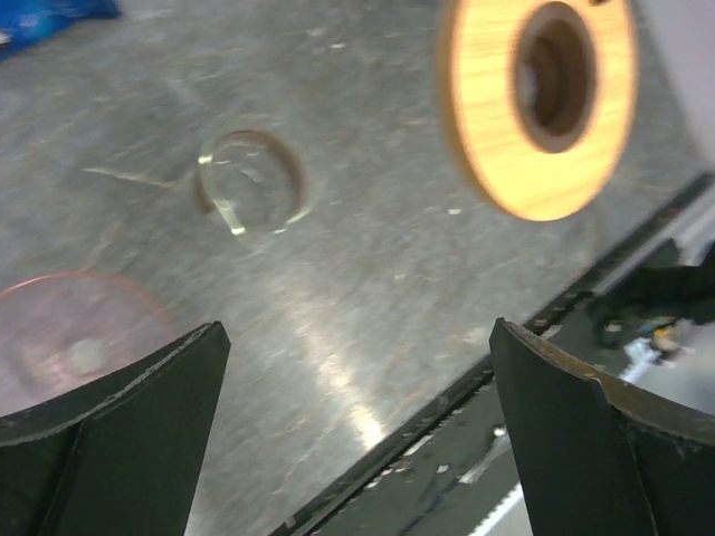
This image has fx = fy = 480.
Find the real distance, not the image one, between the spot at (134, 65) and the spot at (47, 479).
~40.7 centimeters
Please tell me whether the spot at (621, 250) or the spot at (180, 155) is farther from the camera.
the spot at (621, 250)
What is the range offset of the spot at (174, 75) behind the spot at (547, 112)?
~19.4 centimeters
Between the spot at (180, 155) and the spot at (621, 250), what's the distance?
~54.8 centimeters
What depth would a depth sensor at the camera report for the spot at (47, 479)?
~6.4 centimeters
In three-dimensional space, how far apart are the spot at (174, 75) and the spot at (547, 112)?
~32.1 centimeters
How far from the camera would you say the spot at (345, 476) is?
~44.3 centimeters
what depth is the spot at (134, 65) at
~39.4 centimeters
